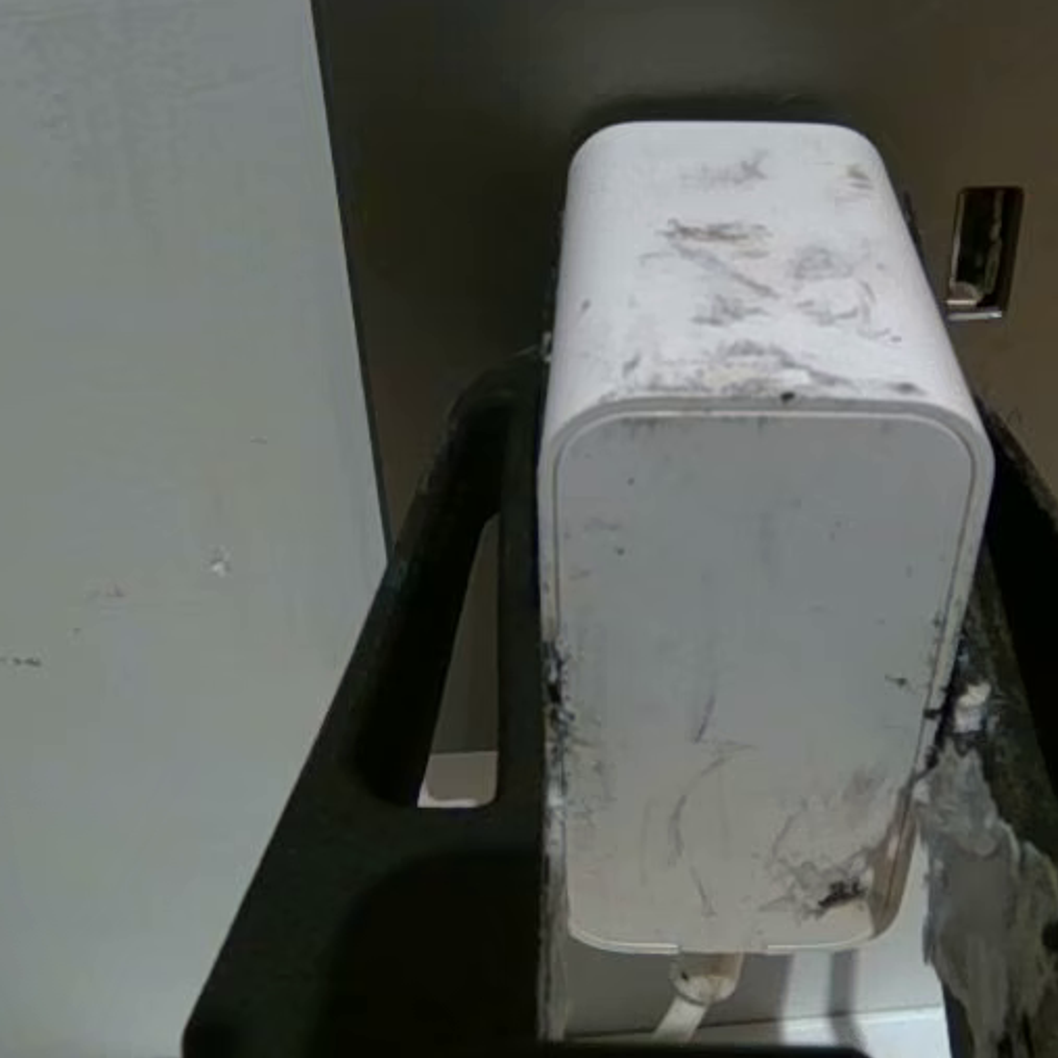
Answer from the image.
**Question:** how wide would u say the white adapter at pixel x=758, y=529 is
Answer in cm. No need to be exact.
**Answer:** About 3cm

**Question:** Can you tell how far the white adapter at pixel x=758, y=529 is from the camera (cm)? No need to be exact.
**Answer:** About 9cm

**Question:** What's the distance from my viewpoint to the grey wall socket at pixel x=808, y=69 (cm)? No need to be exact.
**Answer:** About 12cm

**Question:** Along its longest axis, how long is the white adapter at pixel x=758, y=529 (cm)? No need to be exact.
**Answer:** About 7cm

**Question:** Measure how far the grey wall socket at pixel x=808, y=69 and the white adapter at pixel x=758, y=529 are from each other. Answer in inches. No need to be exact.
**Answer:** About 2in

